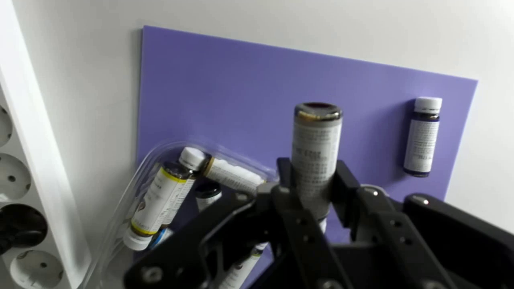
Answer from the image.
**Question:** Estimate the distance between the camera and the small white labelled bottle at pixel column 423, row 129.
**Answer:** 279 millimeters

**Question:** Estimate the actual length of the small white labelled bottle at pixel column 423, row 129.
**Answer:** 77 millimeters

